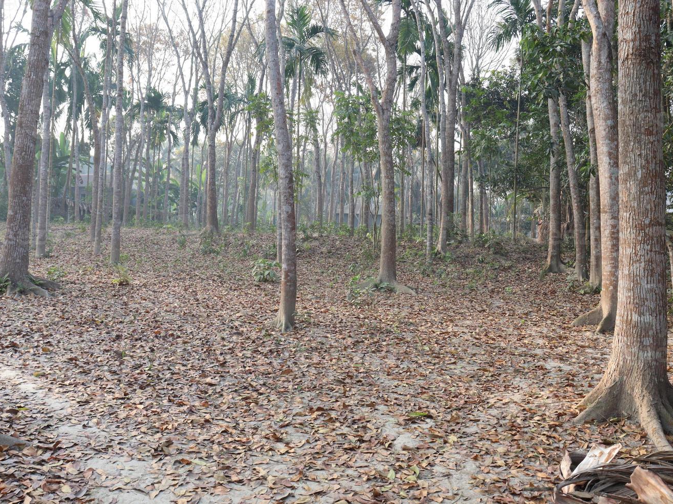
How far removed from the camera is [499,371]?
6.47m

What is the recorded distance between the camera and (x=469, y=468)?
3934 mm

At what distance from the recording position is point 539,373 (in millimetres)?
6323

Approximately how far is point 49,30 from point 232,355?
8186mm

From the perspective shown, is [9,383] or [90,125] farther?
[90,125]

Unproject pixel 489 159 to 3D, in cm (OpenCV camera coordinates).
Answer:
(585, -355, 1846)

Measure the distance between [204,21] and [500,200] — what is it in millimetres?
36561

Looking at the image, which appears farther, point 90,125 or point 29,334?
point 90,125

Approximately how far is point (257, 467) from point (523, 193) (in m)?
19.0

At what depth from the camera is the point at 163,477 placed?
3.79 meters

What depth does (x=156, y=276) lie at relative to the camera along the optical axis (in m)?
13.6

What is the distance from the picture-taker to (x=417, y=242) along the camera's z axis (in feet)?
59.6

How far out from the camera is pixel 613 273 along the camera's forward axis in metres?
7.84

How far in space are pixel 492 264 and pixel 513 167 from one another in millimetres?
5028

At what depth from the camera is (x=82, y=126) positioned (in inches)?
1217

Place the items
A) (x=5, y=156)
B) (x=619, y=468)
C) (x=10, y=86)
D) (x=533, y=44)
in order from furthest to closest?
(x=10, y=86) → (x=5, y=156) → (x=533, y=44) → (x=619, y=468)

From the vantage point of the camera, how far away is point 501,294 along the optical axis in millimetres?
12330

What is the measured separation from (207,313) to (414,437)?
5.89 m

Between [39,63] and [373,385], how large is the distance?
31.2 ft

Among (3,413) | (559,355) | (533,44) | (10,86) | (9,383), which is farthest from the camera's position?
(10,86)

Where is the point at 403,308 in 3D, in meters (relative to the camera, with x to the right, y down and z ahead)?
(1.46, 1.23, 10.56)

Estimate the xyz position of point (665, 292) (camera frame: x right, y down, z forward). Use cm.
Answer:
(318, 39, 461)

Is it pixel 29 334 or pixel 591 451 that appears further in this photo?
pixel 29 334
